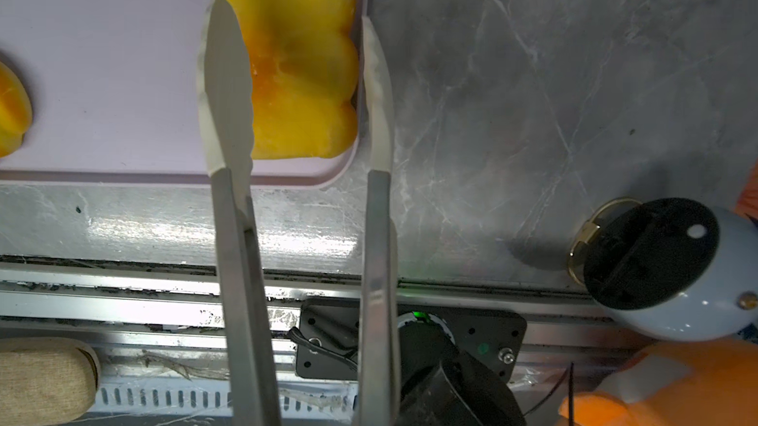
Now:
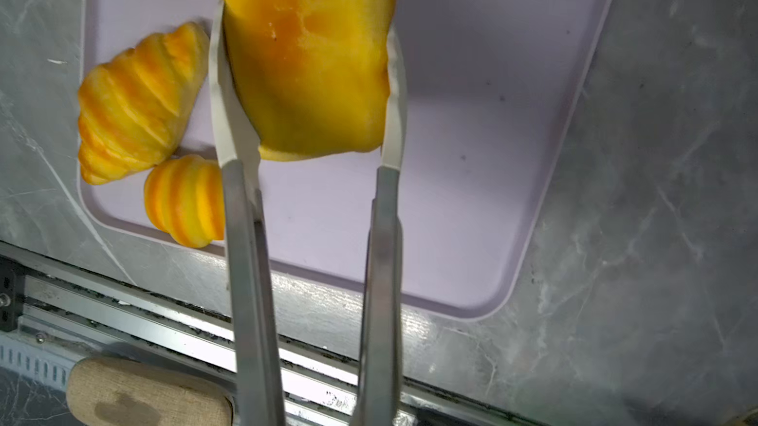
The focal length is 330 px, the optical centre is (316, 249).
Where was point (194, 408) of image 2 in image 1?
[37, 369]
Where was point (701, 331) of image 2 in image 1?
[548, 142]
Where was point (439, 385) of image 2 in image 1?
[320, 270]
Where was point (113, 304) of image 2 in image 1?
out of view
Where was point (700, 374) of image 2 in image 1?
[553, 188]
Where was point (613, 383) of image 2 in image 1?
[478, 219]
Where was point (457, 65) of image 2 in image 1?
out of view
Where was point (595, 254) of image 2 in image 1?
[437, 80]
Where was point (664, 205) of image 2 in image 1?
[495, 5]
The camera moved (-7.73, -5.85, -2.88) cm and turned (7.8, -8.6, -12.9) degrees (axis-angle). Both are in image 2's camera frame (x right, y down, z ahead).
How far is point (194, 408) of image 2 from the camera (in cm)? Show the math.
Match in image 1: (37, 369)
Lens distortion: small, but non-square pixels can throw off triangulation
Depth by eye ≈ 29.0 cm
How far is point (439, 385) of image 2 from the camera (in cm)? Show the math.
Match in image 1: (320, 270)
Lens distortion: small, but non-square pixels can throw off triangulation
Depth by eye ≈ 29.4 cm
